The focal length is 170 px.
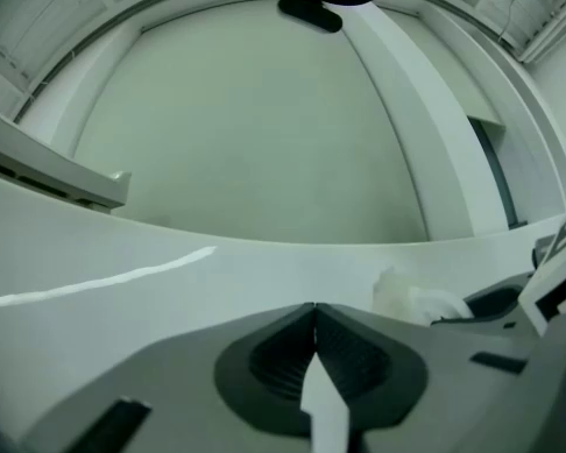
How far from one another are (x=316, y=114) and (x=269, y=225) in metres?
0.424

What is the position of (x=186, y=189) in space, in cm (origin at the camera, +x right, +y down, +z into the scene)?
(-28.3, -10.4, 49.4)

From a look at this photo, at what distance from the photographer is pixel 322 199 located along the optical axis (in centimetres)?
49.1

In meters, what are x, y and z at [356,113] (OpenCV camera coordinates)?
(0.267, -0.435, 0.552)

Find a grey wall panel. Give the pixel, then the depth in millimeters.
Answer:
[248, 128], 529 millimeters

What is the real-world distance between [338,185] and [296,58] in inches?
25.57

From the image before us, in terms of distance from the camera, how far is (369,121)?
0.547 metres

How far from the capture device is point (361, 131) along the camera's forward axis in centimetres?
53.9

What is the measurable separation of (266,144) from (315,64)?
1.635ft

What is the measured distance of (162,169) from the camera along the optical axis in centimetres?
50.9

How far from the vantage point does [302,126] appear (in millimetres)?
535

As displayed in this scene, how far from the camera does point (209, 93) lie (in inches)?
22.41

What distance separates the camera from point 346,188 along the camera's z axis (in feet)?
1.647

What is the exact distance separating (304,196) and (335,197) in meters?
0.095

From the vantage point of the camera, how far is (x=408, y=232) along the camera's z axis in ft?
1.557
